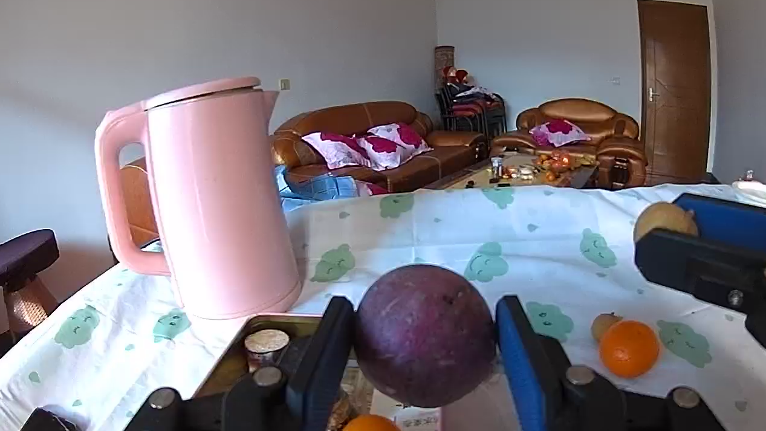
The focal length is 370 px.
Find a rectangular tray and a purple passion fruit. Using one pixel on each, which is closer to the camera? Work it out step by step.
Rectangular tray: at (235, 348), depth ≈ 22.4 cm
Purple passion fruit: at (425, 335), depth ≈ 9.9 cm
Comparison: 9.9 < 22.4
Answer: purple passion fruit
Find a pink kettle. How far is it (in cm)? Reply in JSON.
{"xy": [217, 197], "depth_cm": 28.2}
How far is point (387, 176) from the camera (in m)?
2.47
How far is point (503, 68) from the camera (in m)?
4.24
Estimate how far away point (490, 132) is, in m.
4.12
